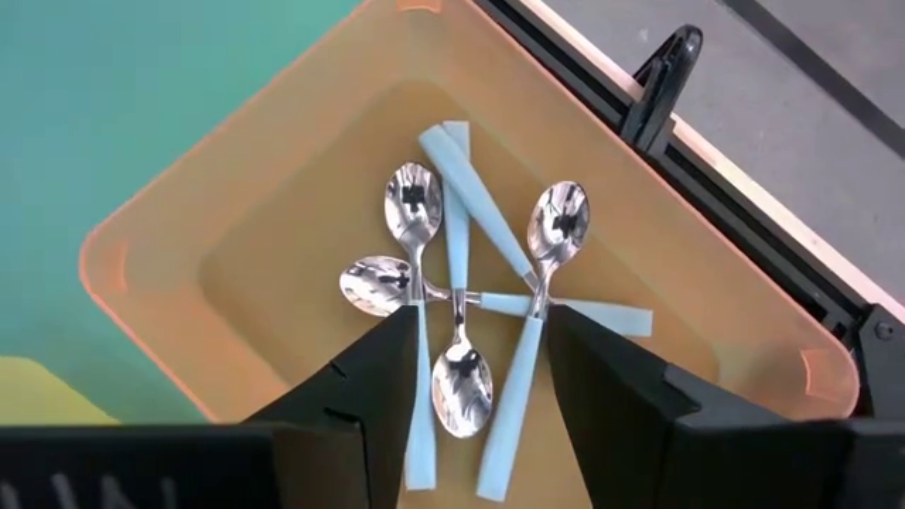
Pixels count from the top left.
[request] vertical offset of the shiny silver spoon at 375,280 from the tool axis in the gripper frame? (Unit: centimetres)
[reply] Down: 3.5 centimeters.
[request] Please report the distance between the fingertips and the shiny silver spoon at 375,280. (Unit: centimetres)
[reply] 12.5 centimeters.
